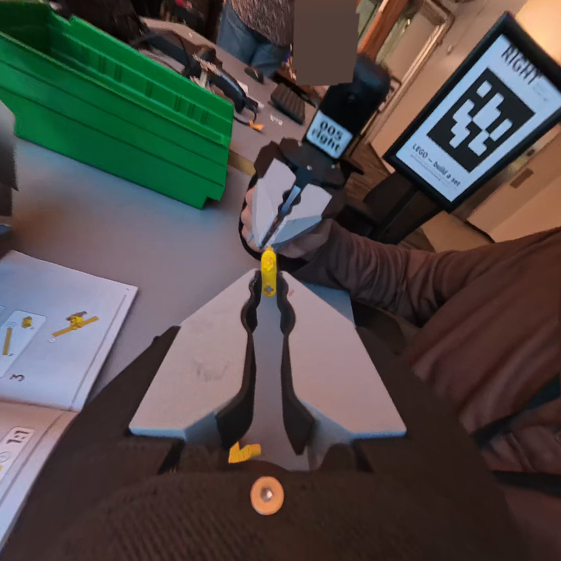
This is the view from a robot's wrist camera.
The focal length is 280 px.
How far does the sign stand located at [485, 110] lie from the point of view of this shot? 67.1 centimetres
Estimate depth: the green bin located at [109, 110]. 31.9 centimetres
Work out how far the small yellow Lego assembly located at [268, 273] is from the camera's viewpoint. 13.8 centimetres
